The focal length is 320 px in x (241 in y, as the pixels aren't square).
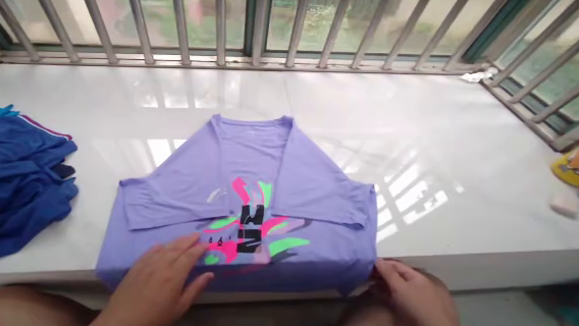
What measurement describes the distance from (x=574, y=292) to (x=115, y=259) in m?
1.272

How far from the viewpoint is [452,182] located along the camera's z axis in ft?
4.119

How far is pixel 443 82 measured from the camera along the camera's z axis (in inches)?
38.26

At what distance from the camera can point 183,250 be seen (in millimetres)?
478

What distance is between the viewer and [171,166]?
2.016 feet

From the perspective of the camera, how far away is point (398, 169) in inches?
61.13

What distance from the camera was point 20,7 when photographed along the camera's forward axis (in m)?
1.776

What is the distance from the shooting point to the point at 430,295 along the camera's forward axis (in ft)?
1.665

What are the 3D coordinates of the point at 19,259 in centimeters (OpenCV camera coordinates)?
(-41.2, 19.3, 47.3)

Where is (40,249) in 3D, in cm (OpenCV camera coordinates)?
(-38.5, 17.6, 48.0)

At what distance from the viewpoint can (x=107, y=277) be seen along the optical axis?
18.97 inches

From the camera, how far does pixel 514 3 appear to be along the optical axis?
864 mm

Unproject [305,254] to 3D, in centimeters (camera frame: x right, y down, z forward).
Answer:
(2.2, 19.2, 55.0)
